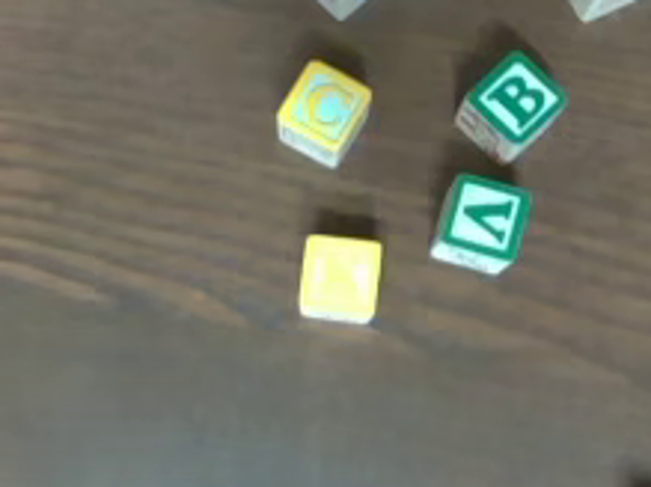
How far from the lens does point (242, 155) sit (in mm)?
432

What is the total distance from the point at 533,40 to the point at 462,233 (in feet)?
0.342

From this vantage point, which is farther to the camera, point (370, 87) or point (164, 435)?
point (370, 87)

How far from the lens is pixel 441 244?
1.312 ft

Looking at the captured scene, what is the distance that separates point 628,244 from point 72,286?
0.239 m

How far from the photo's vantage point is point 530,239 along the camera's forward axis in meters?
0.428

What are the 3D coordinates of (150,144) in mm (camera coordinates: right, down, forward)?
(-80, -45, 432)

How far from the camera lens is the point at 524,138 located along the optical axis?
40.5 cm

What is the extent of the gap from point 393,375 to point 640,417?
10.2cm

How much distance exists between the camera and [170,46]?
1.446 feet

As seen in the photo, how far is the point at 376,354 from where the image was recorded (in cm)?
41.6

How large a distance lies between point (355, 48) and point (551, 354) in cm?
15.8

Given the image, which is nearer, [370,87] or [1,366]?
[1,366]

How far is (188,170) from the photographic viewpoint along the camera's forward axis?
43.0 cm

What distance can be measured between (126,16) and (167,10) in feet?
0.064

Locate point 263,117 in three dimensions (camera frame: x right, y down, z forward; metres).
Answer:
(-0.029, -0.056, 0.435)

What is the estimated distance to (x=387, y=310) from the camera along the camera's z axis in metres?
0.420

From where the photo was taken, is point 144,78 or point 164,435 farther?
point 144,78

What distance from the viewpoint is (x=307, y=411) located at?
1.349 ft

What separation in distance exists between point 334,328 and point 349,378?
22 millimetres

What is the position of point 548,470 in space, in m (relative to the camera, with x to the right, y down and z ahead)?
(0.090, 0.094, 0.409)
